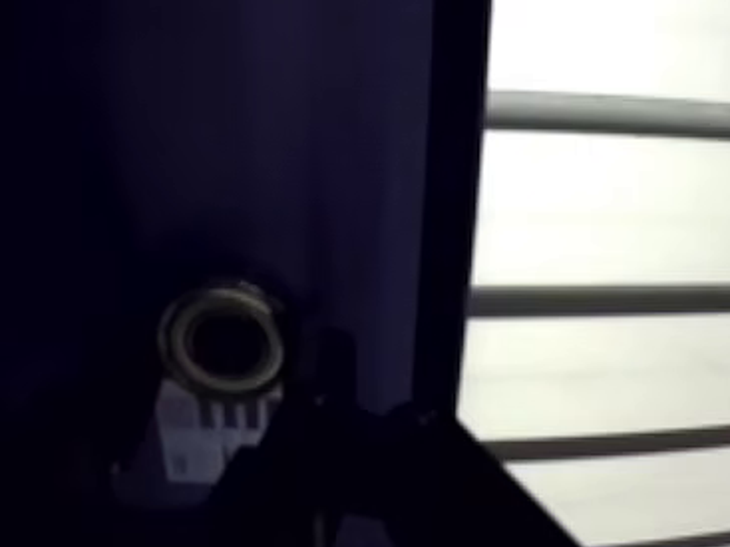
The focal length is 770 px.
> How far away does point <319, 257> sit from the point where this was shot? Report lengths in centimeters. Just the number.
17.8
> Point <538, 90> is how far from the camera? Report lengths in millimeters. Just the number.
168
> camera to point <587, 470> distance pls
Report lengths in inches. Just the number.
8.7
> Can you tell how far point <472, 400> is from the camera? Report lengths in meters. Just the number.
0.206
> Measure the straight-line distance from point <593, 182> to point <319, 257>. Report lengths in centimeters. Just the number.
6.9
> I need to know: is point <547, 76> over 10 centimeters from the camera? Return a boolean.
true
